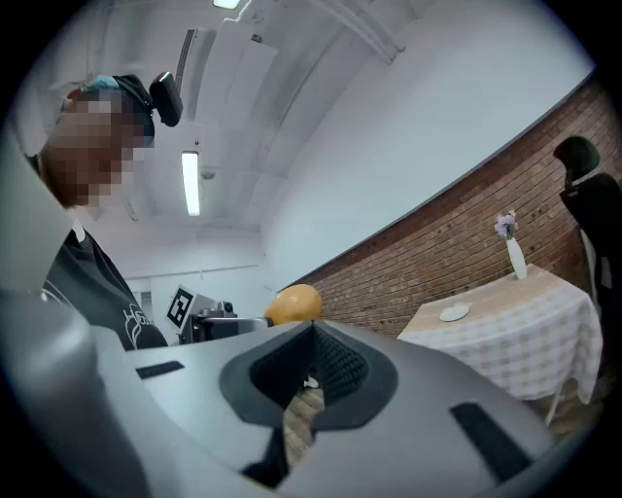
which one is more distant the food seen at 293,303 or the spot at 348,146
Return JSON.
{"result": "spot at 348,146"}
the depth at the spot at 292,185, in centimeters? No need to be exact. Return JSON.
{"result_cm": 230}
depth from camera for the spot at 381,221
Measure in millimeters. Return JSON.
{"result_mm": 1179}
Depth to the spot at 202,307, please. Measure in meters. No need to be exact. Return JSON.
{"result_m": 0.18}
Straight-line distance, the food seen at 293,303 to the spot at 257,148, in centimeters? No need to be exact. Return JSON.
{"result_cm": 244}
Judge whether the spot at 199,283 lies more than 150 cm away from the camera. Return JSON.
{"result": true}
